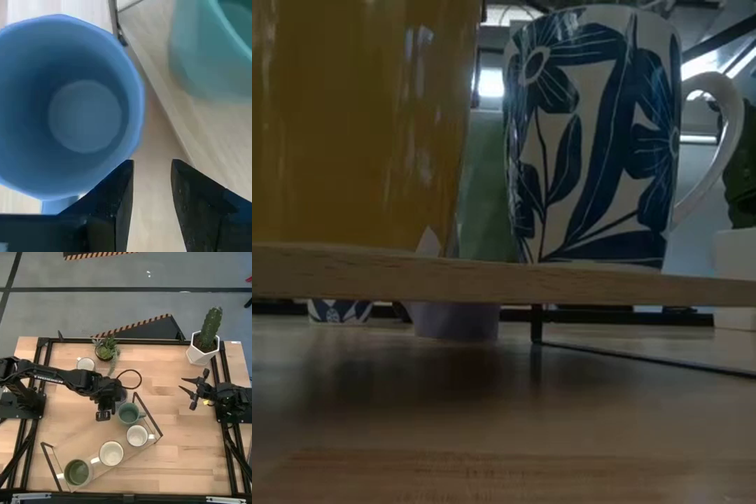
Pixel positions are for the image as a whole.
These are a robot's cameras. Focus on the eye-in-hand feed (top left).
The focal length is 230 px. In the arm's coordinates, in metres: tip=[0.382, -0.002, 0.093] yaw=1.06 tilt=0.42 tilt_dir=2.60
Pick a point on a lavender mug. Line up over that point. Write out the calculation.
Lavender mug: at (55, 105)
Going straight down, the gripper lands at: (139, 156)
Gap right in the picture: about -0.078 m
Gap up in the picture: about 0.047 m
Picture right, in the arm's axes = (cos(yaw), sin(yaw)) = (cos(1.06), sin(1.06)) = (0.489, 0.872)
Picture up, in the arm's axes = (-sin(yaw), cos(yaw)) = (-0.872, 0.489)
Move = gap right * picture right + gap up * picture up = -0.078 * (0.489, 0.872) + 0.047 * (-0.872, 0.489) = (-0.079, -0.045) m
Goal = tip + move = (0.382, -0.002) + (-0.079, -0.045) = (0.303, -0.047) m
Distance to move = sqrt((-0.079)^2 + (-0.045)^2) = 0.091 m
Already lined up (within 0.02 m)? 0.091 >= 0.02, so no
